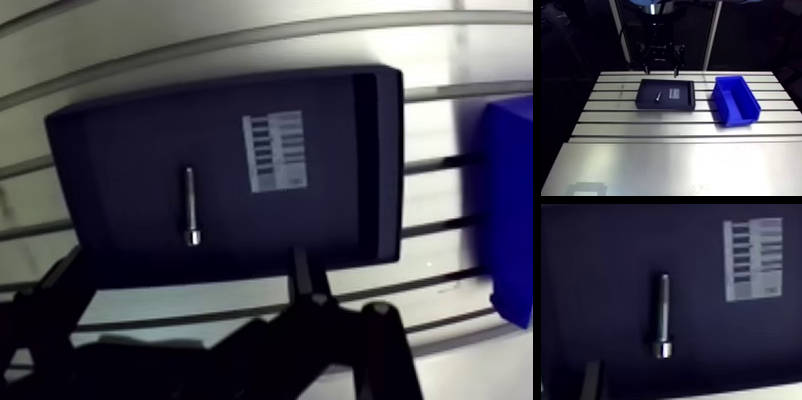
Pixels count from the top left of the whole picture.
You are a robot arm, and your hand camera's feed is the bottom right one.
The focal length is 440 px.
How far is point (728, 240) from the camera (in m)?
0.247
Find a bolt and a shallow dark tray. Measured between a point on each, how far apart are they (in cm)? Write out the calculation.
Bolt: pixel (662, 316), depth ≈ 25.6 cm
Shallow dark tray: pixel (577, 251), depth ≈ 24.9 cm
Offset in the image plane ≈ 6.1 cm
Depth offset = 25.6 − 24.9 = 0.7 cm
Straight-line distance = √(offset in the image plane² + depth offset²) = √(6.1² + 0.7²) = 6.1 cm
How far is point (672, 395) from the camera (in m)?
0.266
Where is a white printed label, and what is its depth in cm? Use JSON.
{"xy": [753, 258], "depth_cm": 25.1}
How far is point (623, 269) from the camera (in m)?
0.254
